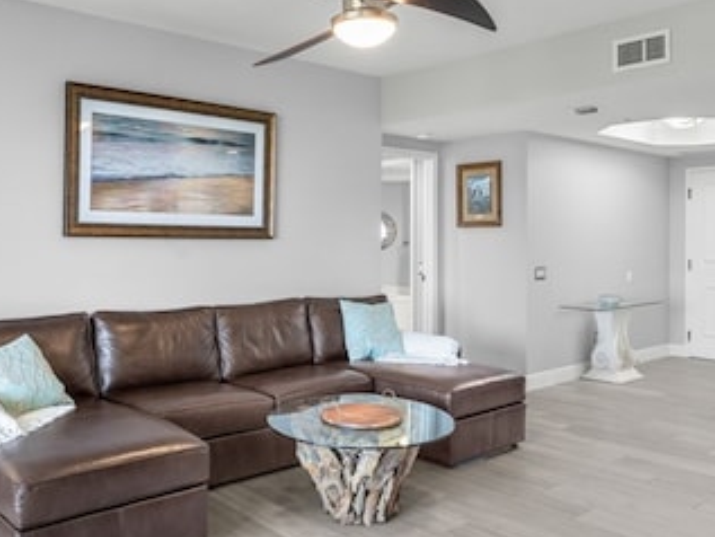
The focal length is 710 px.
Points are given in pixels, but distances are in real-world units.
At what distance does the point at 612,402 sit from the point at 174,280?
11.8 feet

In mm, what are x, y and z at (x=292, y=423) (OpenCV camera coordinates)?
(-315, 728, 3408)

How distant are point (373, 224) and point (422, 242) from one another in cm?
122

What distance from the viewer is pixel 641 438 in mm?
4846

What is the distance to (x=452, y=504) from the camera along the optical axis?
362cm

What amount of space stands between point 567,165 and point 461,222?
3.59ft

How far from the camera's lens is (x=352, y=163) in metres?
5.65

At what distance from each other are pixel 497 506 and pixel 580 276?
3.67 metres

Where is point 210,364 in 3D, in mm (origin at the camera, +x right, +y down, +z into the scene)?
(-915, 589, 4416)

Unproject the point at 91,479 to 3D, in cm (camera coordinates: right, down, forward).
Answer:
(-102, 80, 272)

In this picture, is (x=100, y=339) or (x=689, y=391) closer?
(x=100, y=339)

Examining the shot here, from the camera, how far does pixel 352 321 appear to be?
502 cm

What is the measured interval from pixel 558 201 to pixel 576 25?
7.76ft

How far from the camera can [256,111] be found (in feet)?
16.2

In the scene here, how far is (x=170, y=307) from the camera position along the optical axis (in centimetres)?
461

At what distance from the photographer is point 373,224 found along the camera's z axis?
5.82 m

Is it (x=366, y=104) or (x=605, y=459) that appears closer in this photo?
(x=605, y=459)

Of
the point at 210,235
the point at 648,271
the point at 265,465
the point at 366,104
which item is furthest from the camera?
the point at 648,271

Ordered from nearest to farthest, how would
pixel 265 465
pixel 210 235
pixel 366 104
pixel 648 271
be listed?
1. pixel 265 465
2. pixel 210 235
3. pixel 366 104
4. pixel 648 271

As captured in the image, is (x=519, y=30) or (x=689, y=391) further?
(x=689, y=391)

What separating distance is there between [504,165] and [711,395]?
2.57 meters

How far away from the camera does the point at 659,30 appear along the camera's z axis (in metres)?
4.11

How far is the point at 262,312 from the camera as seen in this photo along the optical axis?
4781 mm
